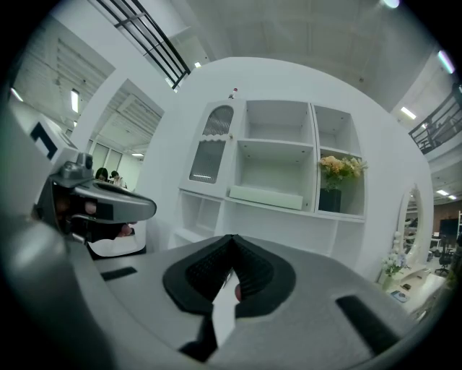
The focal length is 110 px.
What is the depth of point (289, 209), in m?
0.414
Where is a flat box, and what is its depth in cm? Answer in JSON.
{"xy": [266, 197], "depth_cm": 44.8}
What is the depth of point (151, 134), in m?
2.242
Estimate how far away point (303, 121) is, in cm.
60.3
